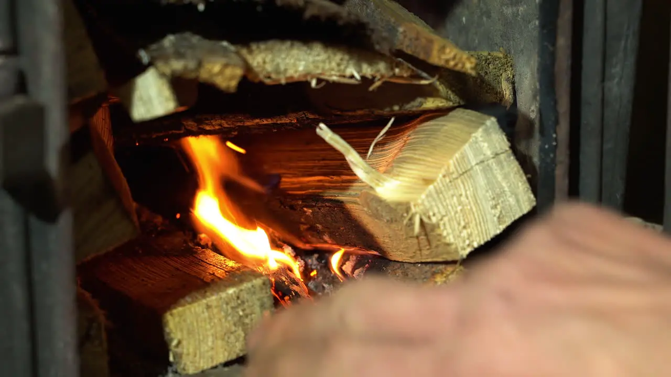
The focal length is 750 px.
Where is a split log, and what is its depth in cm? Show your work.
Location: (327, 103)
Endpoints: (117, 130), (512, 79)
Apparent span = √((512 − 117)² + (130 − 79)²) = 398 px
Physical span ≈ 25.0 cm
Distance from the camera = focal length × physical span ÷ apparent span = 750 × 25.0 ÷ 398 = 47.1 cm
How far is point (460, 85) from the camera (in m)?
0.468
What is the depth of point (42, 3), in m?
0.339
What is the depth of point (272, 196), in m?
0.531
